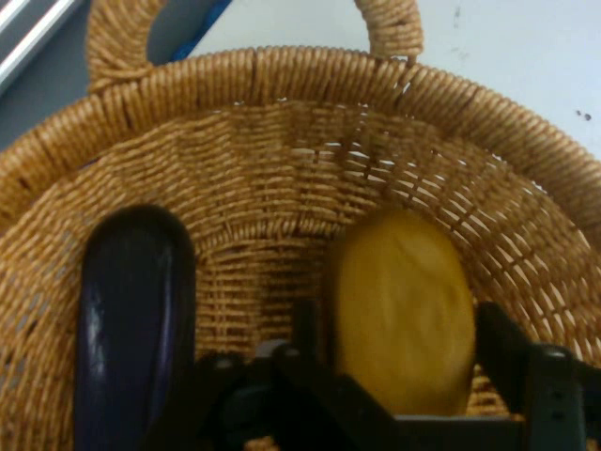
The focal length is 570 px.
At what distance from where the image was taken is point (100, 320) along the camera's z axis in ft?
0.66

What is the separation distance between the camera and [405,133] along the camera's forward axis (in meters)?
0.22

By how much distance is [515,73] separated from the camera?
294 millimetres

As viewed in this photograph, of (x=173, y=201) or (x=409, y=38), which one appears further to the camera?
(x=173, y=201)

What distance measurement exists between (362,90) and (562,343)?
119mm

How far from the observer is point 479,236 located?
230 mm

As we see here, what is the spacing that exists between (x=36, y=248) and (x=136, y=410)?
7.0 cm

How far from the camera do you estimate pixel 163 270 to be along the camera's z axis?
0.21 m

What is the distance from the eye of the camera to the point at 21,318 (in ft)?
0.70

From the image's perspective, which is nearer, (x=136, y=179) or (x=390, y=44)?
(x=390, y=44)

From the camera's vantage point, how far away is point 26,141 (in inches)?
7.19

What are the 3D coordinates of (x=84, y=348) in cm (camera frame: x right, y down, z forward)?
(-7.5, 4.3, 19.8)

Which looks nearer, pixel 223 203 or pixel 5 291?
pixel 5 291

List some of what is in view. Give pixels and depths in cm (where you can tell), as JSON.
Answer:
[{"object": "dark purple eggplant", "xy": [132, 320], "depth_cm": 20.1}, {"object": "yellow-brown potato", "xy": [404, 301]}, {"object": "woven wicker basket", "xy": [283, 113], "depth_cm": 21.8}]

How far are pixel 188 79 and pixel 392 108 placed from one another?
0.07 meters

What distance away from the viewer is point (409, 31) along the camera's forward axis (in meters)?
0.19

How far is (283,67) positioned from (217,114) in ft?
0.10

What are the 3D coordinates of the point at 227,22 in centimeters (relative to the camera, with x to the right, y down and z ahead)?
(-3.8, -10.6, 29.8)
